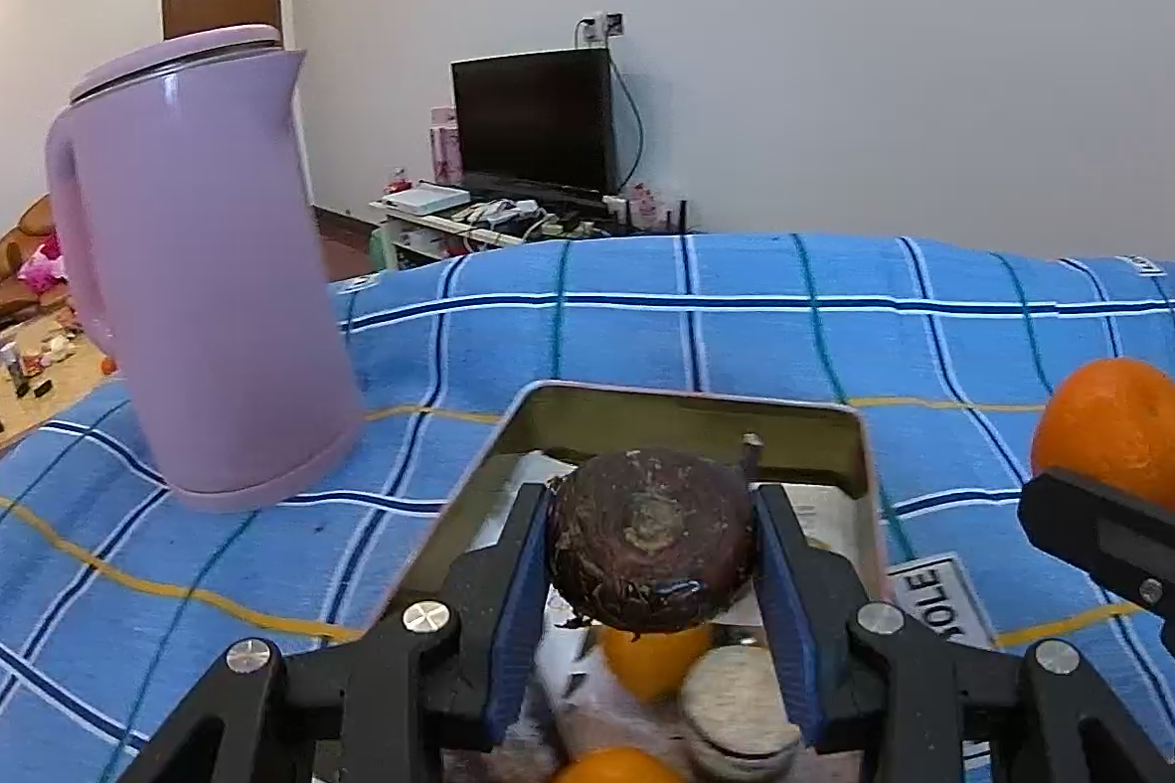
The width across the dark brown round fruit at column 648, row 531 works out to 36 mm.
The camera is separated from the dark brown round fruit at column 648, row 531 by 101 mm.
